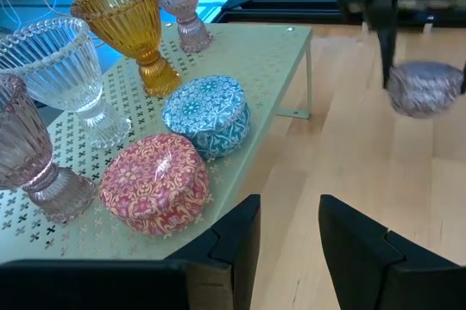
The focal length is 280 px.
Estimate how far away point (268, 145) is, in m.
0.406
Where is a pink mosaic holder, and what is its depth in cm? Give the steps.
Position in the image: (154, 189)
Edges: (118, 217), (198, 154)
Span in the image = sqrt((198 - 118)^2 + (217 - 154)^2) = 102 px
Actual span ≈ 5.7 cm
Distance = focal length * actual span / span in the image = 280 * 5.7 / 102 = 15.6 cm
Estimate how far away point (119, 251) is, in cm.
18.5
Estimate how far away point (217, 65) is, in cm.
30.2
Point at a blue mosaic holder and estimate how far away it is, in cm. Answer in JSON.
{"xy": [205, 114], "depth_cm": 19.0}
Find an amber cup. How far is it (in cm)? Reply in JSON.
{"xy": [123, 21], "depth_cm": 22.1}
